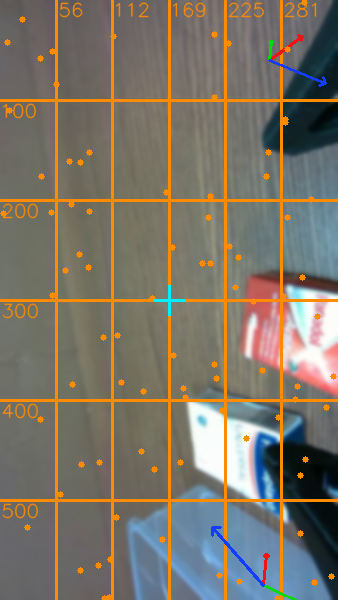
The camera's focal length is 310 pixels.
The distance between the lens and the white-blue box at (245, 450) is 10.3 inches.
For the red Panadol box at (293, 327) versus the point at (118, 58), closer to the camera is the red Panadol box at (293, 327).
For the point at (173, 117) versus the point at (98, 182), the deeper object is the point at (98, 182).
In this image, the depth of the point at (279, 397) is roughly 10.8 inches.
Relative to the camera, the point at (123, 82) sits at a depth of 14.3 inches.
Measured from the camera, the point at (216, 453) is 11.5 inches away.
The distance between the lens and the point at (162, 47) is 12.1 inches.
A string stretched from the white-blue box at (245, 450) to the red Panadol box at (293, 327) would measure 4.9 inches.
